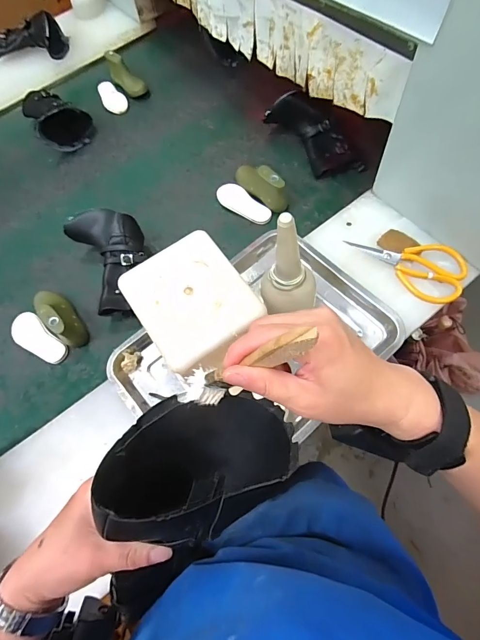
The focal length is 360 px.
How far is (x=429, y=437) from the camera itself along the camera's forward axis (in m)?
0.228

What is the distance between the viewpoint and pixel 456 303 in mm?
1249

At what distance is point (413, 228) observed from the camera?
626mm

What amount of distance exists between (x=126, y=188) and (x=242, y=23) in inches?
15.88

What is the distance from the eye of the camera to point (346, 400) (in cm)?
21.6

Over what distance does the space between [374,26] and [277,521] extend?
2.076 feet

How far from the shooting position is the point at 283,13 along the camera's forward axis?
23.93 inches

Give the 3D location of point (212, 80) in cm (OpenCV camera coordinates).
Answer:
(-7.3, -64.0, 95.4)

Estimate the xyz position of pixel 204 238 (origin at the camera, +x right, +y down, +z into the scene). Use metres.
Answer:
(-0.044, -0.103, 0.448)

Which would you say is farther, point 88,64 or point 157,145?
point 88,64

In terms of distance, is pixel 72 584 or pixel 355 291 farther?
pixel 355 291

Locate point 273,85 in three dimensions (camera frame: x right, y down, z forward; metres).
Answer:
(0.084, -0.584, 0.889)

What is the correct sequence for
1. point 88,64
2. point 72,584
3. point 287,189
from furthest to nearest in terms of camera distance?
point 88,64, point 287,189, point 72,584

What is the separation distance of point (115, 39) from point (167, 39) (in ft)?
0.474

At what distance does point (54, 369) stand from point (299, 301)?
1.498 feet

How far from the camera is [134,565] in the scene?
243 millimetres

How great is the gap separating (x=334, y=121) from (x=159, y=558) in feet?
2.727

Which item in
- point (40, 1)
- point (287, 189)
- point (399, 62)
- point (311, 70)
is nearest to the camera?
point (399, 62)

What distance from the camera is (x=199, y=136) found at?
0.866 metres

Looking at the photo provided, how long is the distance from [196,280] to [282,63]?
0.522 m

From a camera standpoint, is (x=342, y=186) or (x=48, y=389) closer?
(x=48, y=389)

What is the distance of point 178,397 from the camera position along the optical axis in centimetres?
27.2

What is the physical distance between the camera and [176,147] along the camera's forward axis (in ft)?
2.812
